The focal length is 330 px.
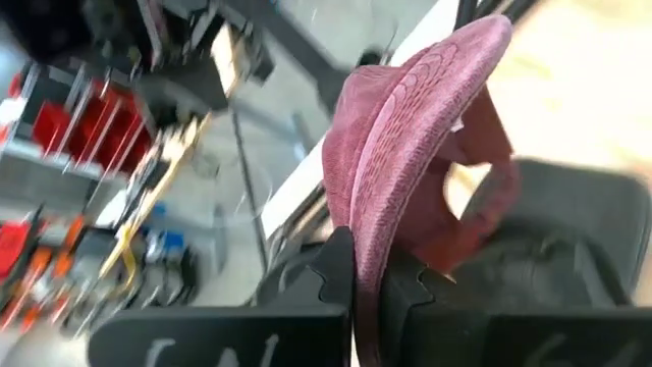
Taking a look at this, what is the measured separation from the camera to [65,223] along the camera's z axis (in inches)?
103.04

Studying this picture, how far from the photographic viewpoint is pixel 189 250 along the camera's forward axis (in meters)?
3.324

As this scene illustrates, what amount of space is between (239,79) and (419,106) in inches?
70.62

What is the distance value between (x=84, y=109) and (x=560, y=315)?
5.276 meters

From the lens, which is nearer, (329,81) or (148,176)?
(329,81)

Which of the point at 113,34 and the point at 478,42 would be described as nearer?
the point at 478,42

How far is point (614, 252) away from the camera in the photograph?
311 millimetres

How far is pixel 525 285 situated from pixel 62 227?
10.465 feet

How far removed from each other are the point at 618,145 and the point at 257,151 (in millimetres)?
2903

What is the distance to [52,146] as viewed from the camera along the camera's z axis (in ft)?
13.177

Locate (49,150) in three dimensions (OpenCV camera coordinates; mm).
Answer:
(-3424, -444, 3996)

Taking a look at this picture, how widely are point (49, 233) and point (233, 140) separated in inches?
69.11

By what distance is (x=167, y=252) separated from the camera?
3.121 metres

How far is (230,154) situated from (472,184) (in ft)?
10.730

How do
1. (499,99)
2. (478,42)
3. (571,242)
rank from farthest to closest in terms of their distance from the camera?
(499,99) → (571,242) → (478,42)

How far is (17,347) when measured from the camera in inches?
147.07

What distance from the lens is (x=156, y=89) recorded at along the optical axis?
0.770 ft

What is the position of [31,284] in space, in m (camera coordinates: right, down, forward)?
(-2.159, 0.713, 2.367)

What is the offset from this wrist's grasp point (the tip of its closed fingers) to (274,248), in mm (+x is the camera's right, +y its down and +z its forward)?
(-133, 120, 637)

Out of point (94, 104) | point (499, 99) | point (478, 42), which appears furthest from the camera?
point (94, 104)

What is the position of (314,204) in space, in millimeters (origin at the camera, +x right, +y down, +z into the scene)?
(-31, 38, 707)

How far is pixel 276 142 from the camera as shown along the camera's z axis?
2.859 m

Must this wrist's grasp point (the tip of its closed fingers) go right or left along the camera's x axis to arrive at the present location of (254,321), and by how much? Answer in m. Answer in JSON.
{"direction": "left", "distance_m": 0.018}

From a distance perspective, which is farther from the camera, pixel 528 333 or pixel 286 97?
pixel 286 97

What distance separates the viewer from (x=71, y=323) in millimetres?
2722

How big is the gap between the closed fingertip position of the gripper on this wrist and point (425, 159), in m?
0.042

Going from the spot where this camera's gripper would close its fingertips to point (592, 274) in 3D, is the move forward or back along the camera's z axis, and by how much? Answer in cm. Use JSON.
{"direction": "forward", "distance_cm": 20.5}
